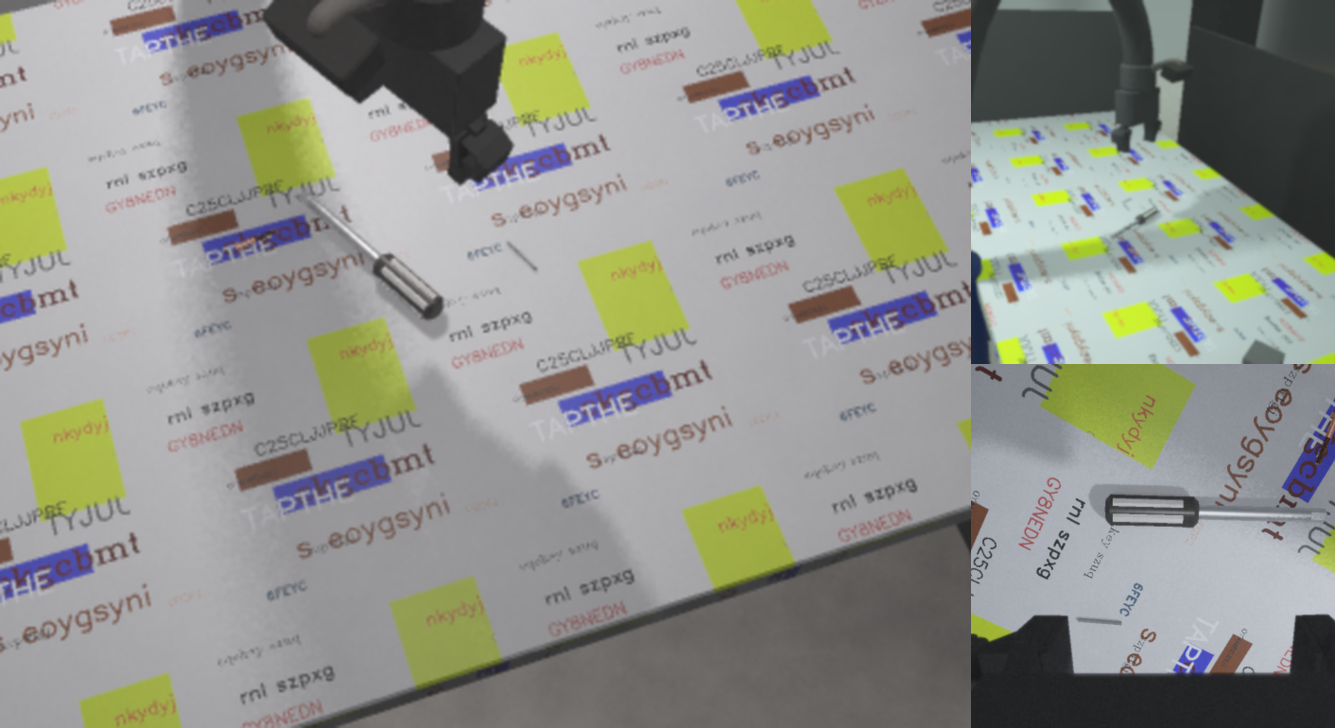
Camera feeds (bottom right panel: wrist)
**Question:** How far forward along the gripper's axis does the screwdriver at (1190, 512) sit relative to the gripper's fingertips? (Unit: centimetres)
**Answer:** 13.8cm.

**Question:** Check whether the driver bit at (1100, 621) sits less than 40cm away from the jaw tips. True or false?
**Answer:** True.

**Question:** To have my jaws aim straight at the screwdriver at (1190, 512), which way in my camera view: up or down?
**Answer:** Up.

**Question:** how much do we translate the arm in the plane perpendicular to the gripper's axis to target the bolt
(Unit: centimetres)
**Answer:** 9.2cm to the right and 5.8cm up.

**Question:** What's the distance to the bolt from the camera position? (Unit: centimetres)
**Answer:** 28.0cm.

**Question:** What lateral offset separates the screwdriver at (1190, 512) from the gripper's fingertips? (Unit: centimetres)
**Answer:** 0.5cm to the right.

